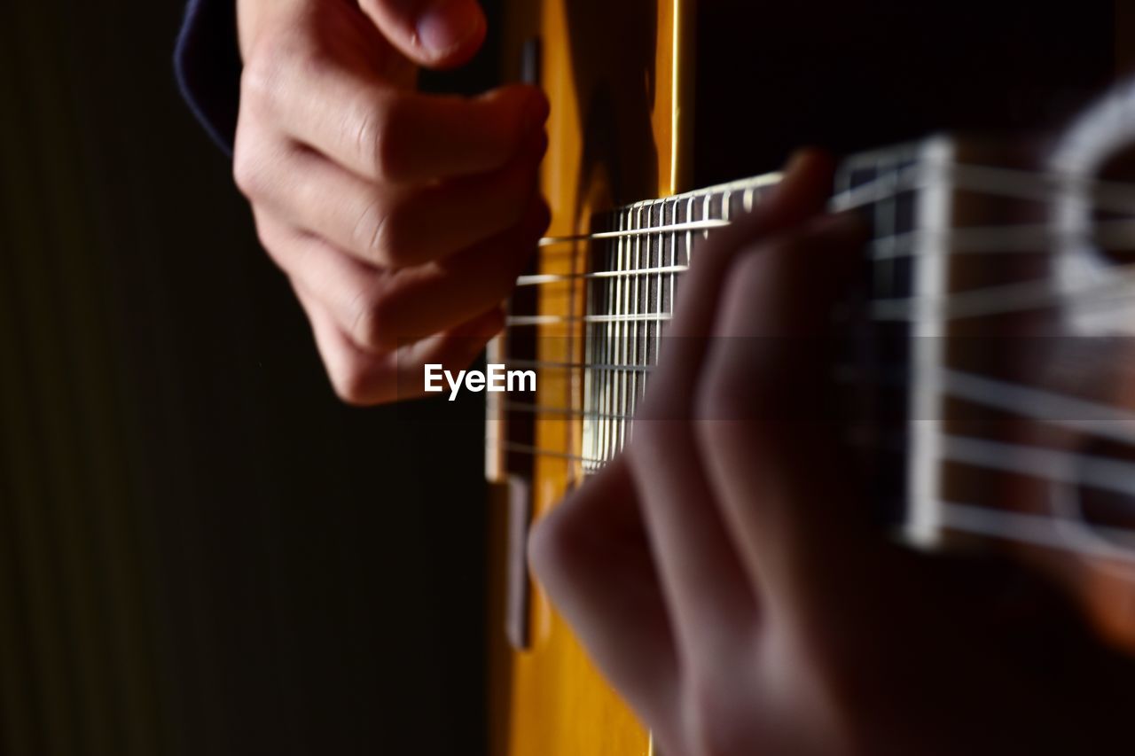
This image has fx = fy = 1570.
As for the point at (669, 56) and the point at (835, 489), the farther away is the point at (669, 56).
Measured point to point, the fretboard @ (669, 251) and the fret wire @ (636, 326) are 22 millimeters apart.
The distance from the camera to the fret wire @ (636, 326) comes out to 313 millimeters.
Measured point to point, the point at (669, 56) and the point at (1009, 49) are 70 millimeters apart.
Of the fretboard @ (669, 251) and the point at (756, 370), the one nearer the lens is the point at (756, 370).
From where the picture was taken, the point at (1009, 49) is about 283 millimeters away.
